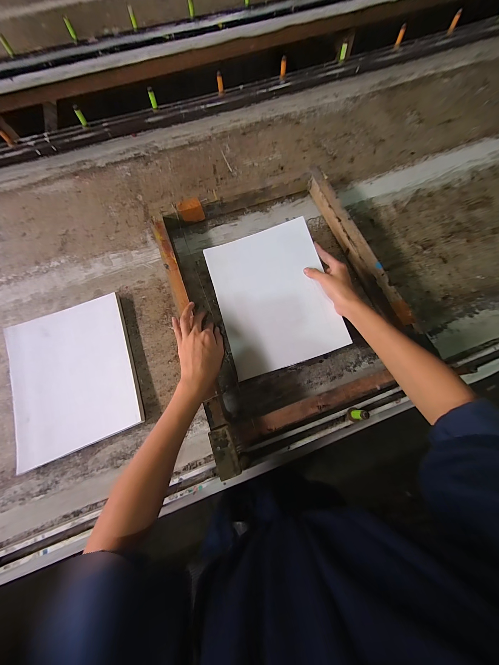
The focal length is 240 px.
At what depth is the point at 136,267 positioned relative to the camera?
0.53m

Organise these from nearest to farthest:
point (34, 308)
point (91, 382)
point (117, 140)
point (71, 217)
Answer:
point (91, 382) → point (34, 308) → point (71, 217) → point (117, 140)

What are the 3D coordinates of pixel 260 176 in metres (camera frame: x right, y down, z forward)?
(0.028, -0.404, 0.611)

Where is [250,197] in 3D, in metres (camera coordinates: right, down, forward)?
(0.002, -0.308, 0.542)

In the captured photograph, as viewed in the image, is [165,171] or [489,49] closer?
[165,171]

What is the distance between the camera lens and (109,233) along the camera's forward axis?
55.7 centimetres

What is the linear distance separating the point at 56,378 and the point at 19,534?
23.7 cm

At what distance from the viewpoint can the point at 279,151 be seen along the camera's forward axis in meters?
0.64

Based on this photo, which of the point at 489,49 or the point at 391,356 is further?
the point at 489,49

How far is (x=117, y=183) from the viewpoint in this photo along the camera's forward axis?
0.61 m

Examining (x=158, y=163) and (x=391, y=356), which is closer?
(x=391, y=356)

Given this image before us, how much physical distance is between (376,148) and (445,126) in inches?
8.83

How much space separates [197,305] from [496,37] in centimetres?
127.2

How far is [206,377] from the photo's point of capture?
368 millimetres

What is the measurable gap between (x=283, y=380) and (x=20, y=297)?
0.58 metres

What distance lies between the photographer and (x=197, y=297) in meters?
0.50

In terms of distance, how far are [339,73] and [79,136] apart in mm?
774

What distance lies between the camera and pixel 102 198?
59.1 cm

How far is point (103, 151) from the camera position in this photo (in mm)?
644

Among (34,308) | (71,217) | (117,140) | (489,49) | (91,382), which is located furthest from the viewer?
(489,49)

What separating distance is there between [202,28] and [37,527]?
1.39 m

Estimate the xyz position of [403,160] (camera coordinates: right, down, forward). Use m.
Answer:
(0.401, -0.446, 0.616)

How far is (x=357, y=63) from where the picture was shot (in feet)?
2.35
